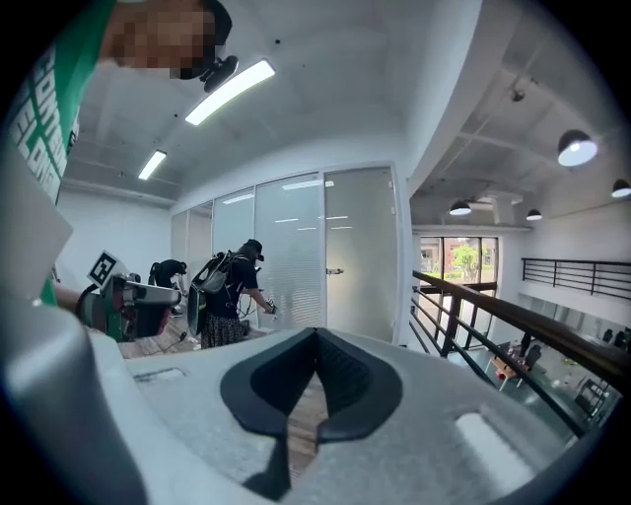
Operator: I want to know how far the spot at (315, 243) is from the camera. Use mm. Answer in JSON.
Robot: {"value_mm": 1866}
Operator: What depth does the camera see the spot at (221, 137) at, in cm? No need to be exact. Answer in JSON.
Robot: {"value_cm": 224}
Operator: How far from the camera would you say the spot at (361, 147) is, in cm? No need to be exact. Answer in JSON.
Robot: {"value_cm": 166}
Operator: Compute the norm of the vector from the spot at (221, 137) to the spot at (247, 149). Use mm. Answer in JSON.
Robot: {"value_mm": 796}
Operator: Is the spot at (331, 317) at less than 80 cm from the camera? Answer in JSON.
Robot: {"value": false}
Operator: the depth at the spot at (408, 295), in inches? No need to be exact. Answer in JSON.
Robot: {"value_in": 59}
